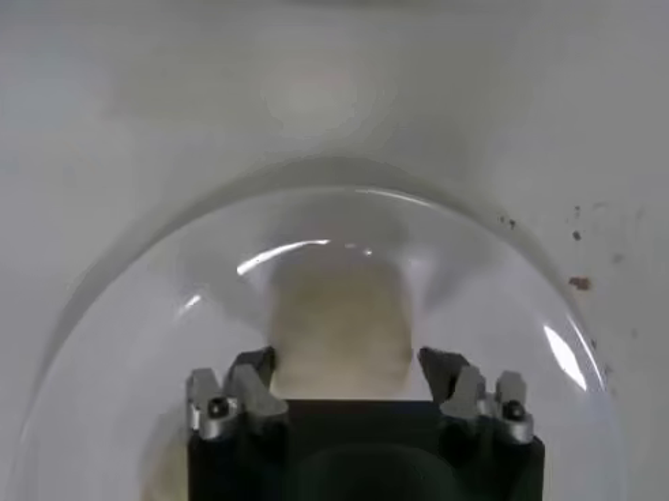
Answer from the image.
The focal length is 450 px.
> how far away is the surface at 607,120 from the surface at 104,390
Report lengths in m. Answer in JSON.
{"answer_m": 0.333}
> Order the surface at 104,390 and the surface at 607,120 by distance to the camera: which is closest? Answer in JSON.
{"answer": "surface at 104,390"}
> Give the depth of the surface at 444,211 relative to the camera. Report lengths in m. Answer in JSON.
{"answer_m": 0.231}
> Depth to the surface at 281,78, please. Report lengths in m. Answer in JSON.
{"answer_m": 0.257}
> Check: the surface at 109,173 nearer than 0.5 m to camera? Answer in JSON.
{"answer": true}
